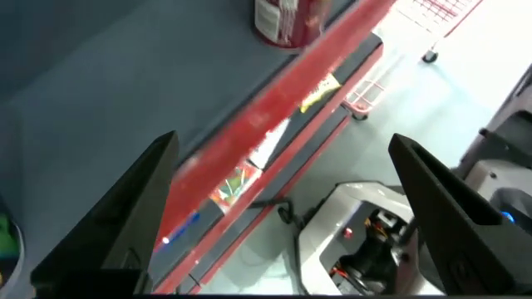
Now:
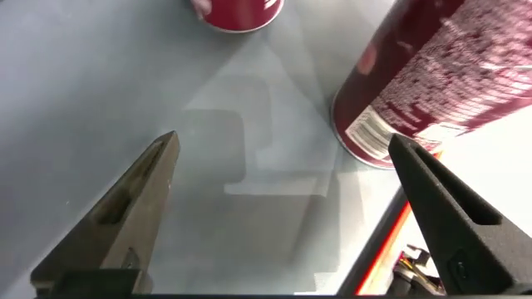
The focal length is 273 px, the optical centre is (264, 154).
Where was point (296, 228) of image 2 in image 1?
[246, 45]
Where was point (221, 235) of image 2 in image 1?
[198, 44]
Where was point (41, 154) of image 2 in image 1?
out of view
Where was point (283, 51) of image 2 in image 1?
out of view
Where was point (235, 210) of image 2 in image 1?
[209, 32]
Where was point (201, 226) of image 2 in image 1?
[187, 38]
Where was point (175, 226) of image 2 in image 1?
[171, 37]
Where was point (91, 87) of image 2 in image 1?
out of view
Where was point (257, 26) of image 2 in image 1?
out of view
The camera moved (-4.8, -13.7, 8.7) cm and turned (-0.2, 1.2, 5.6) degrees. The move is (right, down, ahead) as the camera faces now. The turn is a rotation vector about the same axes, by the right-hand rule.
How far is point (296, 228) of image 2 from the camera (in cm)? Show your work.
Match in image 1: (246, 45)
Lens distortion: small
Corrected for the turn = (246, 45) rotated by (0.2, -1.2, -5.6) degrees = (230, 46)
Shift in y = 46 - 228 = -182 px
Pixels from centre = 46 - 154 = -108 px
Depth = (focal length · move down - pixels from centre · move ahead) / shift = (273 · (-13.7) - (-108) · 8.7) / (-182) = (-3740.1 - (-939.6)) / (-182) = -2800.5 / (-182) = 15.4 cm
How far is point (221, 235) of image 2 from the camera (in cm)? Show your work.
Match in image 1: (198, 44)
Lens distortion: small
Corrected for the turn = (198, 44) rotated by (0.2, -1.2, -5.6) degrees = (181, 50)
Shift in y = 50 - 235 = -185 px
Pixels from centre = 50 - 154 = -104 px
Depth = (focal length · move down - pixels from centre · move ahead) / shift = (273 · (-13.7) - (-104) · 8.7) / (-185) = (-3740.1 - (-904.8)) / (-185) = -2835.3 / (-185) = 15.3 cm
